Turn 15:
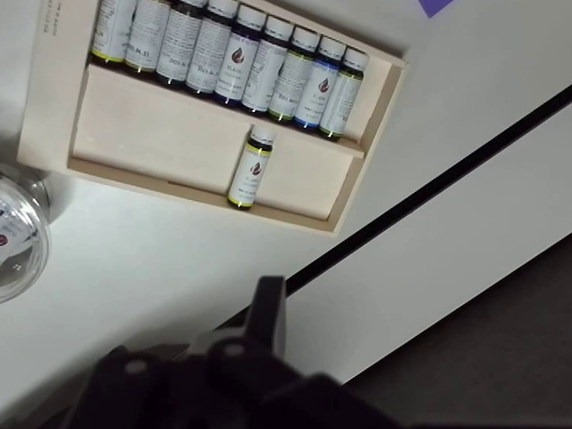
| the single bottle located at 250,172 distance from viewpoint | 50.5 cm. |
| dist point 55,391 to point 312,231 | 31.9 cm. |
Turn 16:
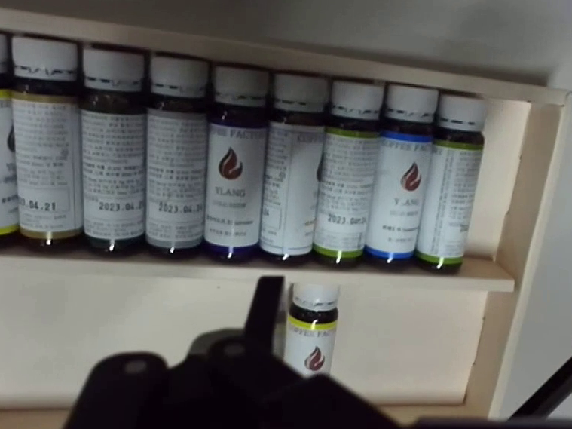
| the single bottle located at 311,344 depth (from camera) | 25.3 cm. |
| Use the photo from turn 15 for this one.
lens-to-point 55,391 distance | 59.2 cm. |
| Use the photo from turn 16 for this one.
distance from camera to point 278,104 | 22.2 cm. |
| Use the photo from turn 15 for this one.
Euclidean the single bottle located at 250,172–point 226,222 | 6.5 cm. |
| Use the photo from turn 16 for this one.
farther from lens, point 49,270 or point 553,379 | Point 553,379. |
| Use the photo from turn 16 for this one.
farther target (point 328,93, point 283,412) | Point 328,93. |
